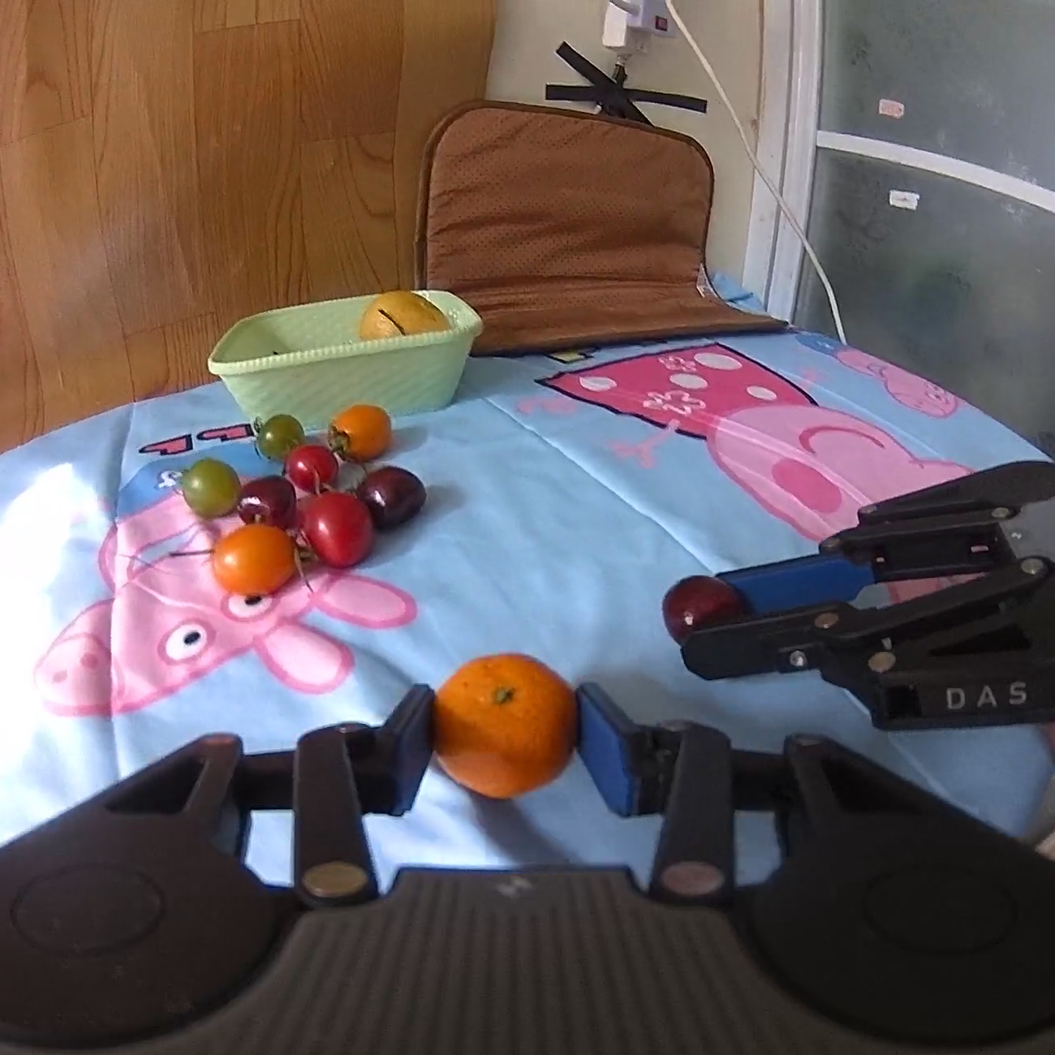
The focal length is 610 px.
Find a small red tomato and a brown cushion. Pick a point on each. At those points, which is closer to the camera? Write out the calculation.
Small red tomato: pixel (333, 518), depth ~ 23.3 cm
Brown cushion: pixel (568, 225), depth ~ 56.1 cm
Compare the depths: 23.3 < 56.1
Closer: small red tomato
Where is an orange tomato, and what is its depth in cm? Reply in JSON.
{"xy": [252, 561], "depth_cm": 21.7}
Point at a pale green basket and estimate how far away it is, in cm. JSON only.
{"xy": [302, 360], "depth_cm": 31.2}
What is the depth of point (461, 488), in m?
0.293
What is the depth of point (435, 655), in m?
0.206
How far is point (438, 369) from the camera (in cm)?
35.0
